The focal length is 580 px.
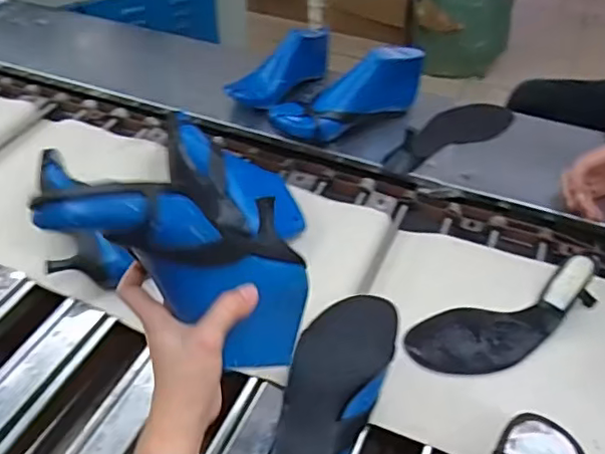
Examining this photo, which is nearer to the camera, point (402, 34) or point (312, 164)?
point (312, 164)

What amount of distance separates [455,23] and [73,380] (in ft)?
6.596

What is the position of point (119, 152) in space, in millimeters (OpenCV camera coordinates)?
(-300, -123, 960)

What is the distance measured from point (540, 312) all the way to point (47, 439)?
576mm

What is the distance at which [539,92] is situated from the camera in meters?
1.117

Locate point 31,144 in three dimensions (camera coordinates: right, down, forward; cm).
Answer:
(-46.2, -14.1, 99.4)

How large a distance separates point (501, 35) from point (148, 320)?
213.7 cm

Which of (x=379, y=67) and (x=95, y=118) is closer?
(x=379, y=67)

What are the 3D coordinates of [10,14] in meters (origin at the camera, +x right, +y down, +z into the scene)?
(-0.625, -0.454, 1.249)

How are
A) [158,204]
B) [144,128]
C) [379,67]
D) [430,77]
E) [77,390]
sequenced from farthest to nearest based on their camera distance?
[430,77], [144,128], [379,67], [77,390], [158,204]

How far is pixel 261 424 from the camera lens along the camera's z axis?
61.1 centimetres

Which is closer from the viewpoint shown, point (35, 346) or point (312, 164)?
point (35, 346)

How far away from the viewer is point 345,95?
900 mm

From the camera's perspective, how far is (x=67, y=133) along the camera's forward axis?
1017 millimetres

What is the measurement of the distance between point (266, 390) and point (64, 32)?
1102mm

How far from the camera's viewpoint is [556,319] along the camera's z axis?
69.2 centimetres

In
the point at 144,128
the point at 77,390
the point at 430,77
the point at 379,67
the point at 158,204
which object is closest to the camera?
the point at 158,204

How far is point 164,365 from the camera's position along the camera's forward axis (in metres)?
0.430

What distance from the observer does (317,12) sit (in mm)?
1079

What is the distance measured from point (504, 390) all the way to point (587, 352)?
11.2 cm

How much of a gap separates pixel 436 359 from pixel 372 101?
0.430 meters

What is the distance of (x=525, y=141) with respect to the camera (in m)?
0.961

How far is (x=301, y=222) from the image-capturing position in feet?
2.617
